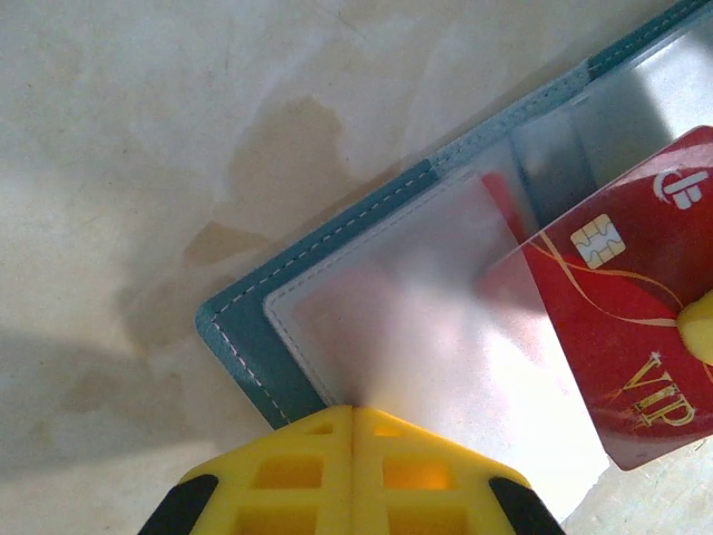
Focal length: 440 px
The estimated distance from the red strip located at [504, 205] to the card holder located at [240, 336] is 2.5 in.
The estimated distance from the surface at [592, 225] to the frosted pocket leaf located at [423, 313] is 1.6 in.
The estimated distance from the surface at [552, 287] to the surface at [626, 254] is 0.7 in.
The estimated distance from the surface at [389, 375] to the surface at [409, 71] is 2.5 in.
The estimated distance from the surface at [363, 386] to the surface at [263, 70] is 2.6 in.
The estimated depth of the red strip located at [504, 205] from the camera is 3.8 in.
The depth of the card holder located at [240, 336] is 3.5 in.
